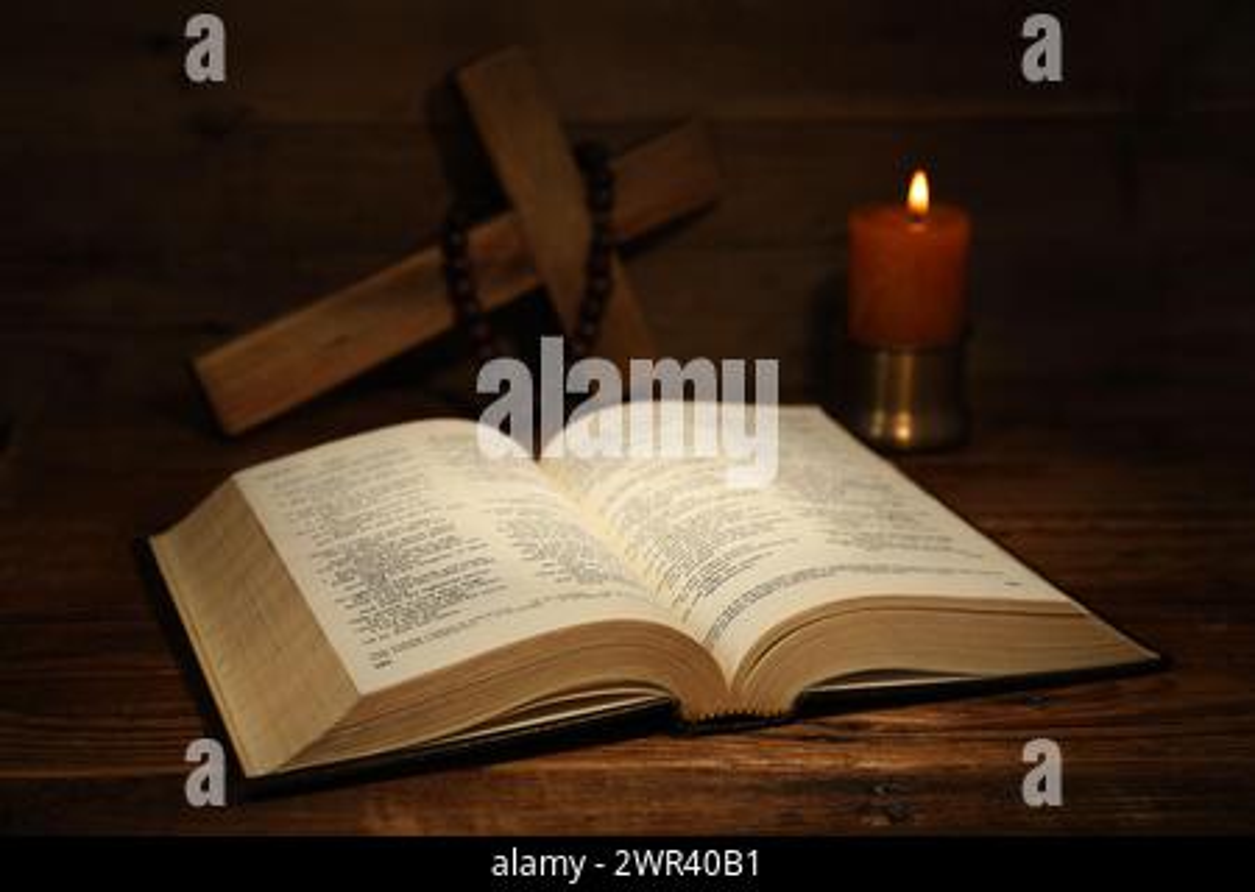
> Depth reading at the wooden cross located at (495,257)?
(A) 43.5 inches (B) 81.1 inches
A
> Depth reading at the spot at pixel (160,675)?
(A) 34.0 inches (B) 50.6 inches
A
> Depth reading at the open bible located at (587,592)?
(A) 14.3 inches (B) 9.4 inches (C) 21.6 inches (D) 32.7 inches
D
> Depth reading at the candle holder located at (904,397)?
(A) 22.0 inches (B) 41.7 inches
B
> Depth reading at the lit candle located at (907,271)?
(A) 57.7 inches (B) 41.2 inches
B
